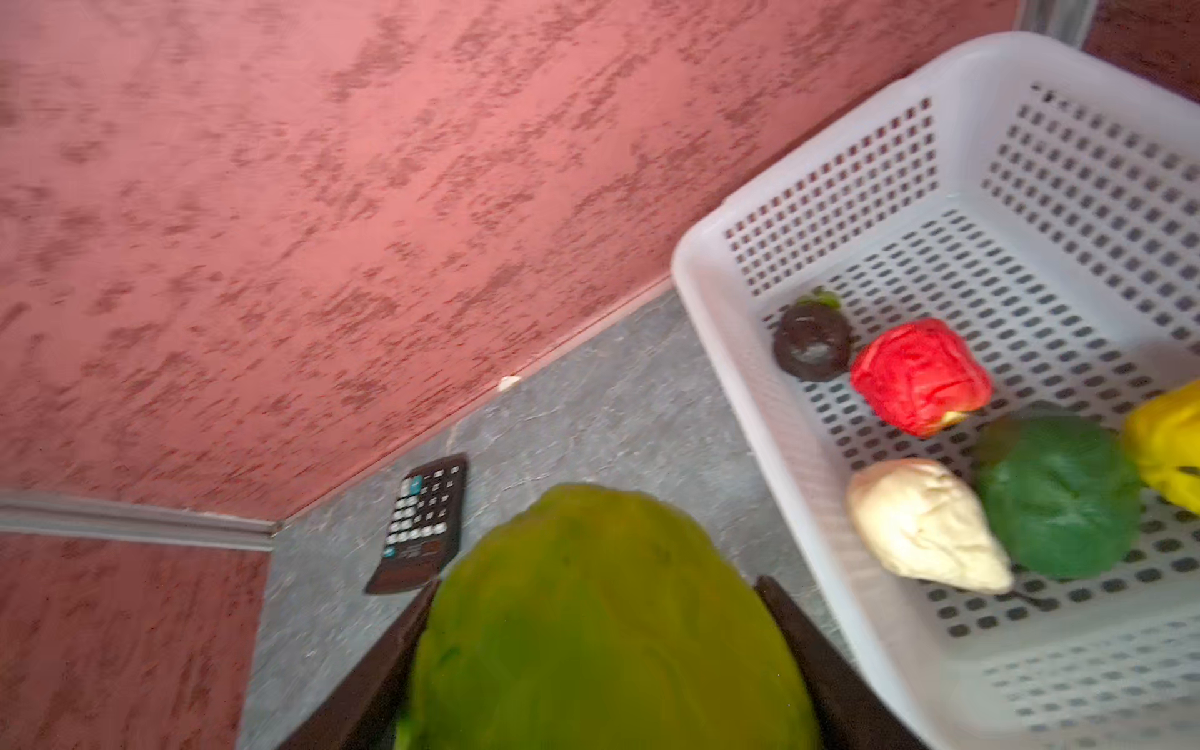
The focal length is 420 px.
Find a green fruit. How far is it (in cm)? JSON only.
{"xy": [602, 636], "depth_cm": 6.3}
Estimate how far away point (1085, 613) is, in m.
0.24
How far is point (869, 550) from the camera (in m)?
0.27
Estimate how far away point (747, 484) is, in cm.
36.0
